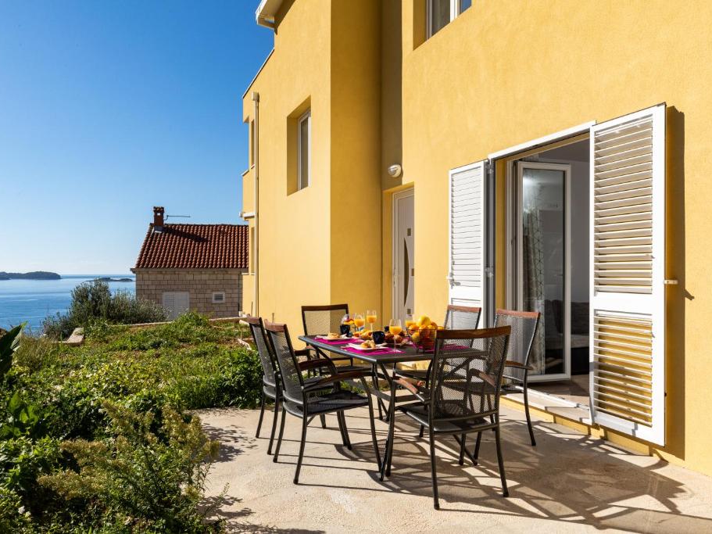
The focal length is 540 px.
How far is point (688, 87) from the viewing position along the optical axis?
3.45 metres

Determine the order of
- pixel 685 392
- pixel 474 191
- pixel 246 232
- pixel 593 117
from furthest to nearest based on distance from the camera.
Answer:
1. pixel 246 232
2. pixel 474 191
3. pixel 593 117
4. pixel 685 392

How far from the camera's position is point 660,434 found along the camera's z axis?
357 cm

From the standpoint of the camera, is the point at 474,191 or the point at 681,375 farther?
the point at 474,191

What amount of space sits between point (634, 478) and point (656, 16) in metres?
3.02

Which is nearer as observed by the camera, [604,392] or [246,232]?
[604,392]

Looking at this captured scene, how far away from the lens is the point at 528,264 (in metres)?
5.78

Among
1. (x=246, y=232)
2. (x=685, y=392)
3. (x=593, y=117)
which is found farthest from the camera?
(x=246, y=232)

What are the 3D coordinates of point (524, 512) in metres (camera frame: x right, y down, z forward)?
(0.93, 1.35, 2.98)

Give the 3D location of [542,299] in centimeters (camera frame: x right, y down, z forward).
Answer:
(201, 35, 586)

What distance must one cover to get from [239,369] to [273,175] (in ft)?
19.0

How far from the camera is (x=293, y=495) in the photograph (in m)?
3.26

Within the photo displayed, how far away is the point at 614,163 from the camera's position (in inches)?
157

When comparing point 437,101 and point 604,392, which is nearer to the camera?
point 604,392

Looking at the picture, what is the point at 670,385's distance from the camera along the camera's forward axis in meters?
3.59

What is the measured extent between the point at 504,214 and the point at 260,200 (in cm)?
773

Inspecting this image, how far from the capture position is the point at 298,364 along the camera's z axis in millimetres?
3780

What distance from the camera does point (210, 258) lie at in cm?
2525

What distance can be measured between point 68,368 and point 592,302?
607 cm

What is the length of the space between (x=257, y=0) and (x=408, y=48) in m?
13.0

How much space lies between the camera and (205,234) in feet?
88.0

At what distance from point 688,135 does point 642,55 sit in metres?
0.69

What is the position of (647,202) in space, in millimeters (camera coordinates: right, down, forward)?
(1988, -442, 3704)
